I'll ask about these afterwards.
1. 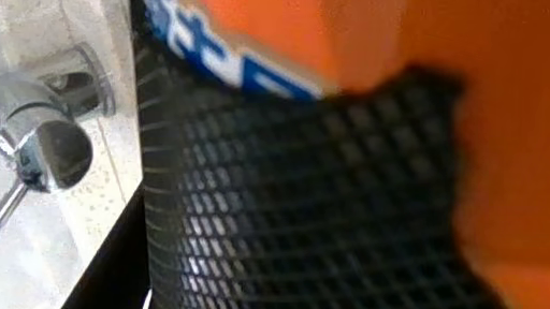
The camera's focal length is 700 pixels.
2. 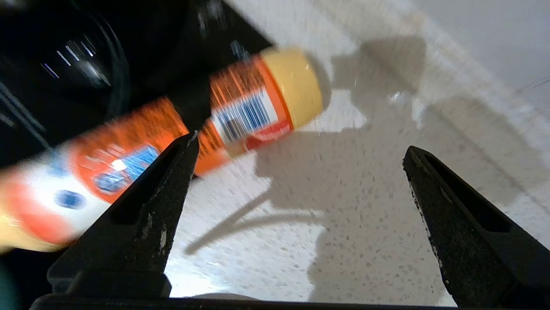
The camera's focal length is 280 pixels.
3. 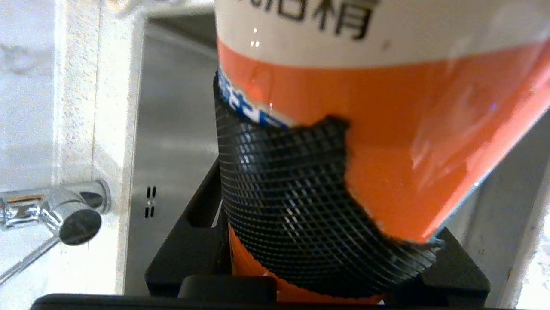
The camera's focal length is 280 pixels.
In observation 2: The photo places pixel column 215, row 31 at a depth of 228 millimetres.
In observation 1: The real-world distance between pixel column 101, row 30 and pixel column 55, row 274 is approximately 240 millimetres.
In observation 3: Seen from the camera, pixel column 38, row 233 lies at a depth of 383 millimetres.
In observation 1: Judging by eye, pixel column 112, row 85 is 435 millimetres from the camera.
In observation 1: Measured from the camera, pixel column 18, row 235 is 532 millimetres away.
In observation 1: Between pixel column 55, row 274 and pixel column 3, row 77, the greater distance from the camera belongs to pixel column 55, row 274.
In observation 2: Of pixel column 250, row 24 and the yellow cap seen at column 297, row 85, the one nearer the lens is the yellow cap seen at column 297, row 85.
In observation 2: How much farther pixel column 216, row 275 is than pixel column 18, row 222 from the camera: 54 millimetres.
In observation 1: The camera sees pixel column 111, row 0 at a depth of 394 millimetres.
